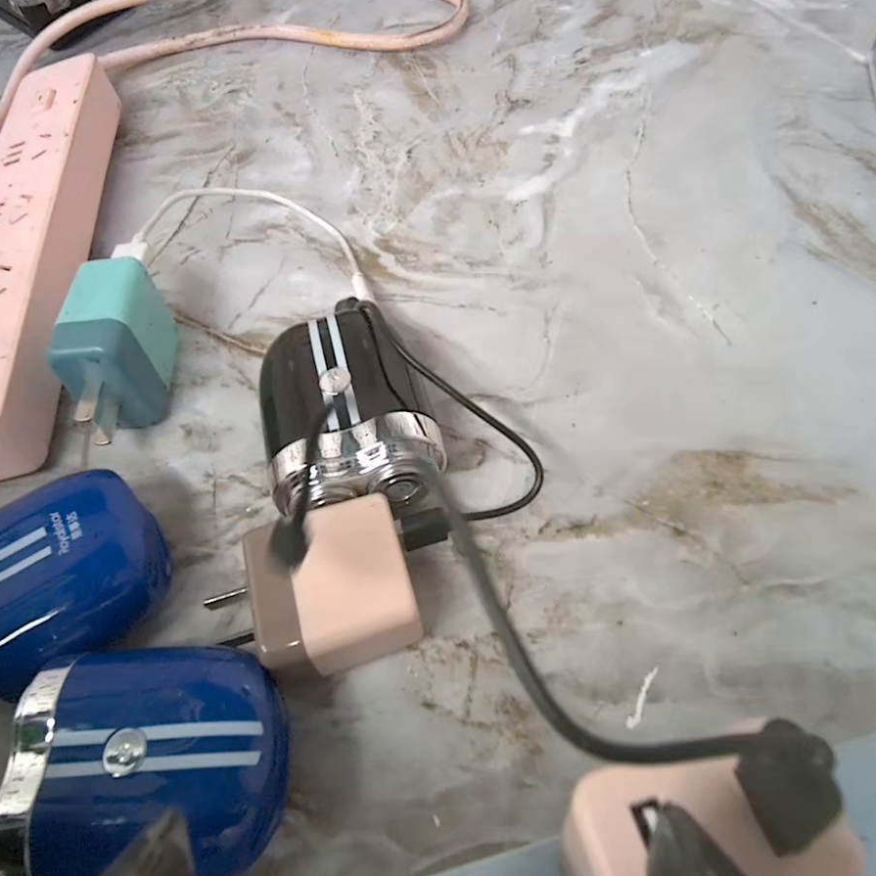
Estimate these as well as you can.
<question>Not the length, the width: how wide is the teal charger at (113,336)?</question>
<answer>1.9 inches or so.</answer>
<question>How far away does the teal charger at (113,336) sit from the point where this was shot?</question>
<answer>The depth is 8.8 inches.</answer>
